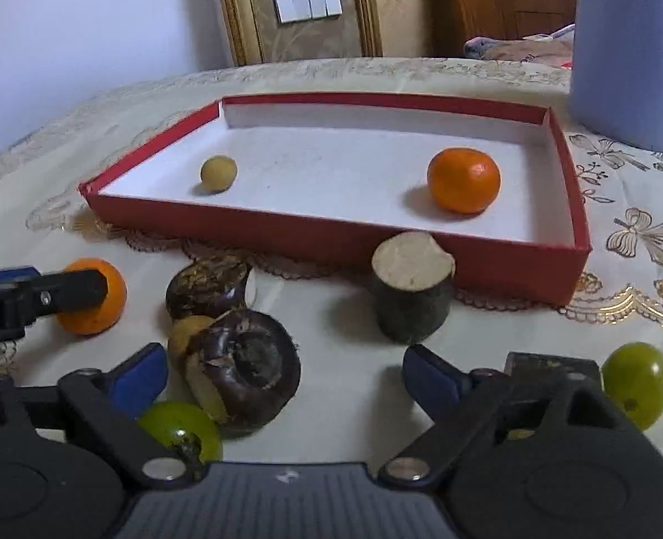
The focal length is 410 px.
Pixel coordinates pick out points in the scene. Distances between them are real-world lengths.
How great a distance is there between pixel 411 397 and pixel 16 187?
49.5 centimetres

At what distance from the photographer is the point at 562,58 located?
2.902 feet

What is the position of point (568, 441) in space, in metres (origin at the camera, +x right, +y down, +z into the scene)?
(0.043, 0.031, 0.061)

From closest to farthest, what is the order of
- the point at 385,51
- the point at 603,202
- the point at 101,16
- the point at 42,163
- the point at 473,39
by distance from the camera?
1. the point at 603,202
2. the point at 42,163
3. the point at 101,16
4. the point at 473,39
5. the point at 385,51

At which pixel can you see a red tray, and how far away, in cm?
[298, 230], 20.2 cm

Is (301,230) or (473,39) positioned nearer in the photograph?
(301,230)

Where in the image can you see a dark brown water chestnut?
(248, 369)

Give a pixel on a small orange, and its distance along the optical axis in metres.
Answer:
[463, 181], 0.222 metres

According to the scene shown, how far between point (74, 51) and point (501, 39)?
1.20m

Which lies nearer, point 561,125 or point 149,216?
point 149,216

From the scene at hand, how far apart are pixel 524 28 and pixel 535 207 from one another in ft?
4.11

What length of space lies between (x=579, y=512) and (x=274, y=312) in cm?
16.6

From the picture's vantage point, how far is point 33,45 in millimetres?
693

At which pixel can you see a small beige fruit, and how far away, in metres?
(218,173), 0.284 metres

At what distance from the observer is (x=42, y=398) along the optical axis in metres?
0.07

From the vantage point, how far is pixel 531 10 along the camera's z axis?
1.09 meters

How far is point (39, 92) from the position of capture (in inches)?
29.98

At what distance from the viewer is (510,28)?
1.07 meters

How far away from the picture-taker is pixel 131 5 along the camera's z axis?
2.525 ft

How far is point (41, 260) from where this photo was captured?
9.95 inches

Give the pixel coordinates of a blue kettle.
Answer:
(638, 24)

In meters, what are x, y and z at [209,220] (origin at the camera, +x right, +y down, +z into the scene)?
(-0.068, -0.027, 0.224)
